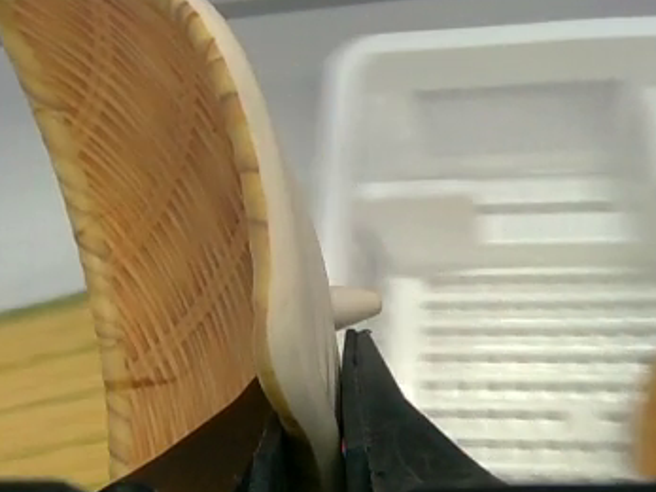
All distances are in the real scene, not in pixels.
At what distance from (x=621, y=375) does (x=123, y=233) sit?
387mm

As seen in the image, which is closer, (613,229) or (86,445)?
(613,229)

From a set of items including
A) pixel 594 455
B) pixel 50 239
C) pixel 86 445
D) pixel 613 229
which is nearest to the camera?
pixel 594 455

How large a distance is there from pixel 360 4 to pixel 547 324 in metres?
0.348

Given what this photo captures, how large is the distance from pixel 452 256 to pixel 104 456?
0.287 m

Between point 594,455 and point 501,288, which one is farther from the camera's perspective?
point 501,288

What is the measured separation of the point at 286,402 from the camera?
0.101 metres

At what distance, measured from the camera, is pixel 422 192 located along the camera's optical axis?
0.475 m

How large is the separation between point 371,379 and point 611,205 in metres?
0.453

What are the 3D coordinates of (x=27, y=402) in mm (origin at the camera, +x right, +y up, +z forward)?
(-226, -117, 568)

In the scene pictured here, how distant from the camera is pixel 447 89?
0.502m

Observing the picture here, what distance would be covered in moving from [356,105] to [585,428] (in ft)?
0.836

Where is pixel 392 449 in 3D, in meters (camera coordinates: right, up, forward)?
(0.008, -0.024, 0.087)

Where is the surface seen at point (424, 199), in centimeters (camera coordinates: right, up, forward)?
(6.2, 3.0, 47.9)

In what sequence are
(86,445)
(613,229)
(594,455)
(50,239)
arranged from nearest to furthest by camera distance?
1. (594,455)
2. (613,229)
3. (86,445)
4. (50,239)

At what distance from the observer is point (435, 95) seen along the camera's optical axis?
51.1 centimetres

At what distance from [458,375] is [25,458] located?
0.323 m

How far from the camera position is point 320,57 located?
66.8 centimetres

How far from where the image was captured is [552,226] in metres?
0.517

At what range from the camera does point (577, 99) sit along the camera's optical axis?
0.504 metres

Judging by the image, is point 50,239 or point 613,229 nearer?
point 613,229

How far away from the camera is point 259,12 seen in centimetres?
70.8

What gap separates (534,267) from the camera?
0.531 meters
